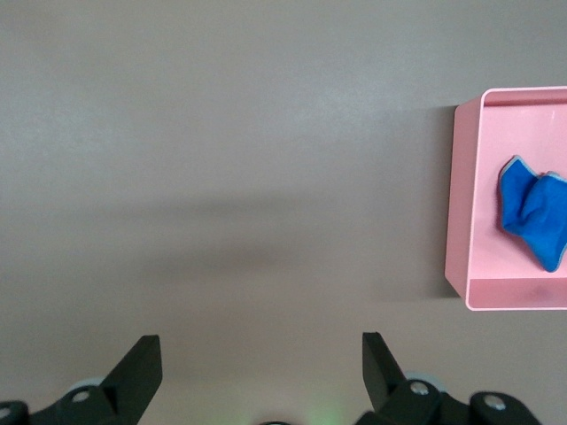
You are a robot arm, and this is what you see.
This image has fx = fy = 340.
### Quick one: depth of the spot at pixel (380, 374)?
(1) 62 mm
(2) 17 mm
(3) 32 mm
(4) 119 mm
4

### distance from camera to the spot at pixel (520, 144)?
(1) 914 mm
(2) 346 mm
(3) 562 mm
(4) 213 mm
3

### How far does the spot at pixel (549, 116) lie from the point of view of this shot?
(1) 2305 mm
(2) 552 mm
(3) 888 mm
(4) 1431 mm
2

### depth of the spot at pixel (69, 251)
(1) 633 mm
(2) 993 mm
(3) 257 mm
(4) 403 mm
1

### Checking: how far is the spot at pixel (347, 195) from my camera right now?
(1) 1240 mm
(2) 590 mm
2

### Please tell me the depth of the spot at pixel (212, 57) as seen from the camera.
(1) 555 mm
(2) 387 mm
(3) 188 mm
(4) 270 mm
1

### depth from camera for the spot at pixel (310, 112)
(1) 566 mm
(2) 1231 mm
1

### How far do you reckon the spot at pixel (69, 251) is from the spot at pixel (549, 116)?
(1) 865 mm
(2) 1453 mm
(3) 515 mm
1

